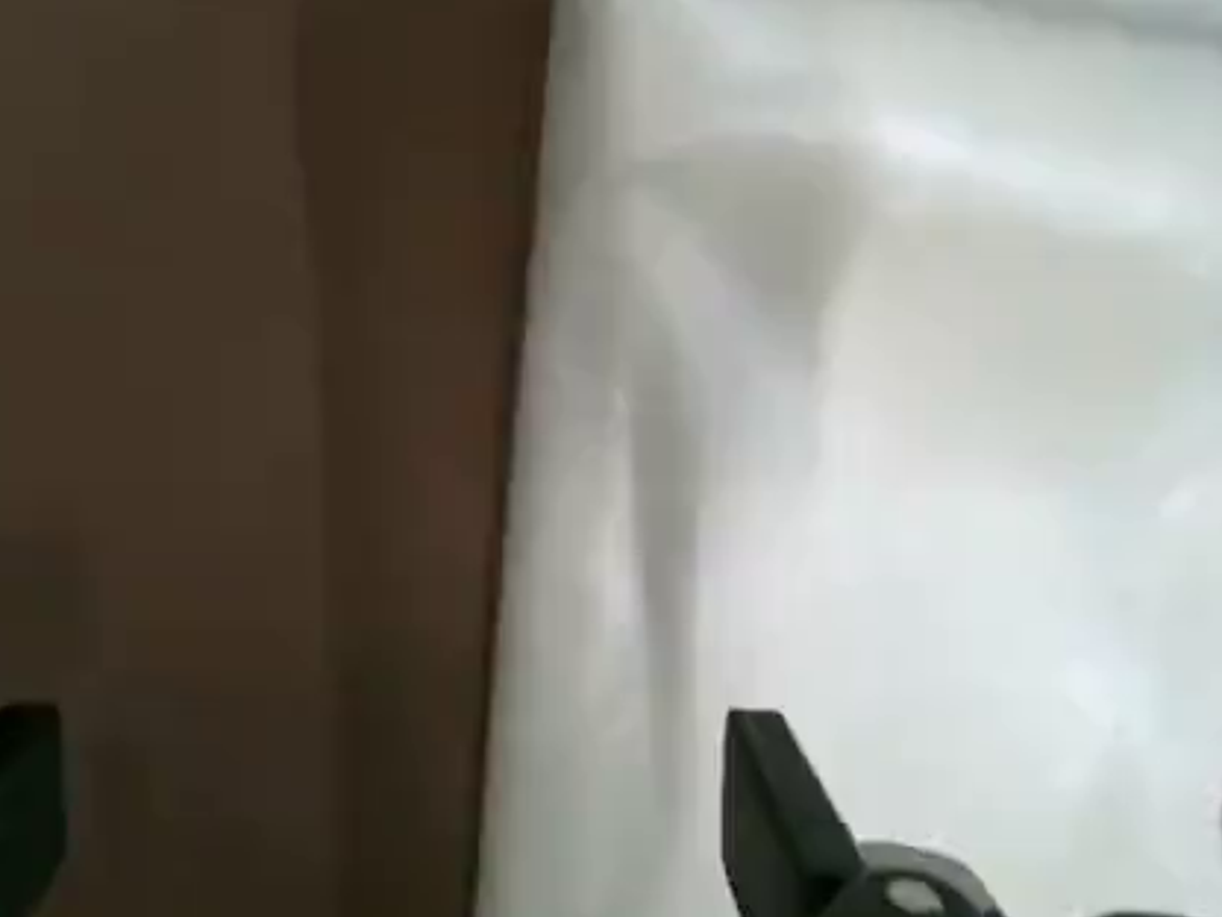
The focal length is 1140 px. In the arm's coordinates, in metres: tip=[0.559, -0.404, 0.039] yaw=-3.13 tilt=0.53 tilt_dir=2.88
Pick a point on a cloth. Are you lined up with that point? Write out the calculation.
Cloth: pixel (926, 401)
Going straight down, the gripper lands at: (301, 612)
Gap right in the picture ≈ 0.098 m
Gap up in the picture ≈ 0.032 m
Picture right, in the arm's axes = (cos(yaw), sin(yaw)) = (cos(-3.13), sin(-3.13)) = (-1.000, -0.012)
Picture up, in the arm's axes = (-sin(yaw), cos(yaw)) = (0.012, -1.000)
Move = gap right * picture right + gap up * picture up = 0.098 * (-1.000, -0.012) + 0.032 * (0.012, -1.000) = (-0.098, -0.033) m
New position = tip + move = (0.559, -0.404) + (-0.098, -0.033) = (0.461, -0.437) m
Distance to move = sqrt((-0.098)^2 + (-0.033)^2) = 0.103 m
Lined up (within 0.02 m)? 0.103 >= 0.02, so no
